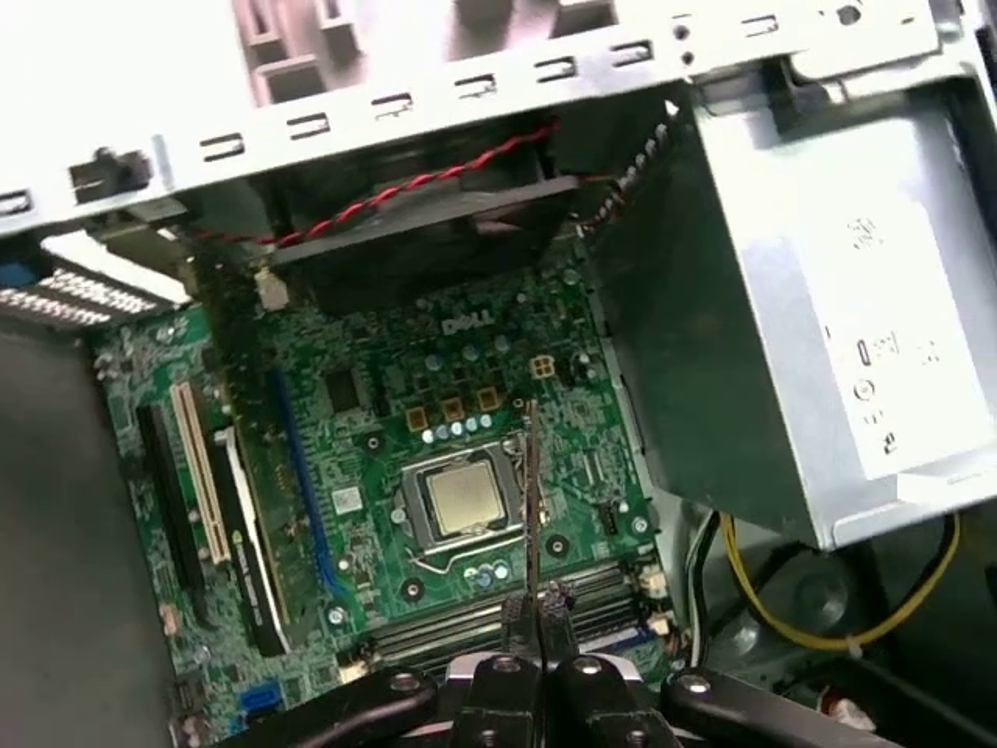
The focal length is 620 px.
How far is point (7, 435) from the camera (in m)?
0.23
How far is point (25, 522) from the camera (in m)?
0.23
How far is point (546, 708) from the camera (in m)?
0.12
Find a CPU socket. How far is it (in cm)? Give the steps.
Location: (458, 497)
Opposite edges: (407, 513), (517, 484)
Size in the image = sqrt((517 - 407)^2 + (513 - 484)^2) = 114 px
Actual size ≈ 5.6 cm
Distance from the camera = focal length * actual size / size in the image = 620 * 5.6 / 114 = 30.5 cm
